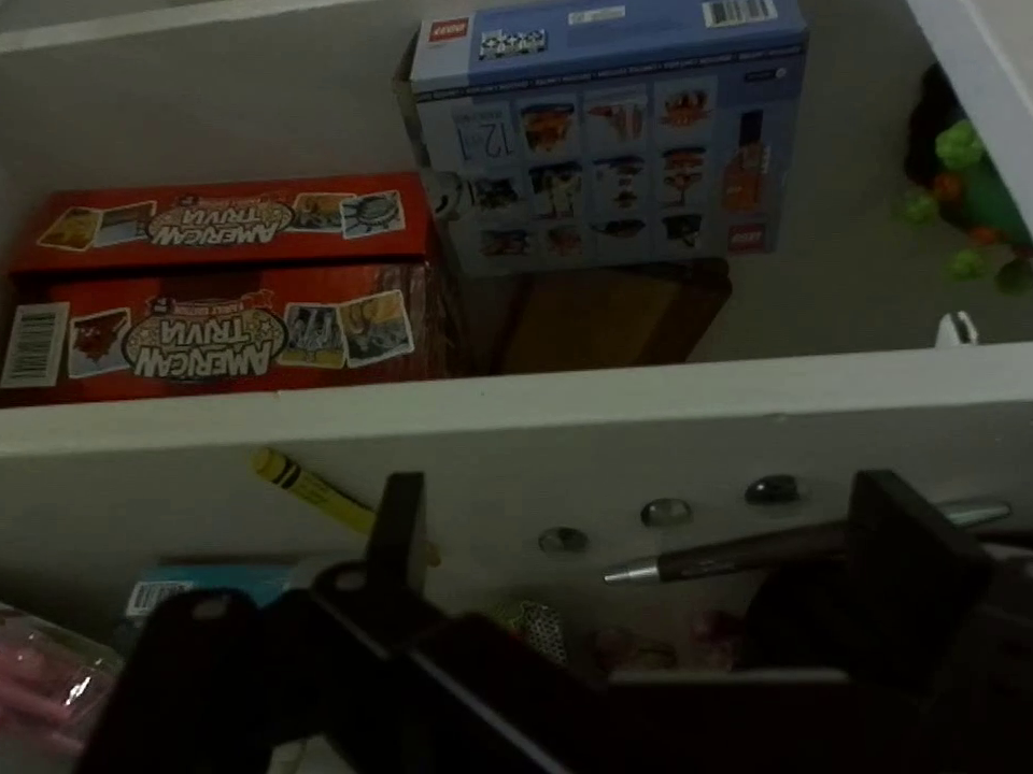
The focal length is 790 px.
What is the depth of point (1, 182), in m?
0.513
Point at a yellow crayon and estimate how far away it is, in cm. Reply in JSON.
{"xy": [279, 469], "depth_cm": 25.2}
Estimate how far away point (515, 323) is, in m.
0.561
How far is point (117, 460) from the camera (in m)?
0.263
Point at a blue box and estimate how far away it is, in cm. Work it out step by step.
Pixel: (609, 109)
Opposite edges: (423, 147), (795, 116)
Apparent size = sqrt((795 - 423)^2 + (147 - 116)^2) = 373 px
Actual size ≈ 19.0 cm
Distance = focal length * actual size / apparent size = 790 * 19.0 / 373 = 40.2 cm
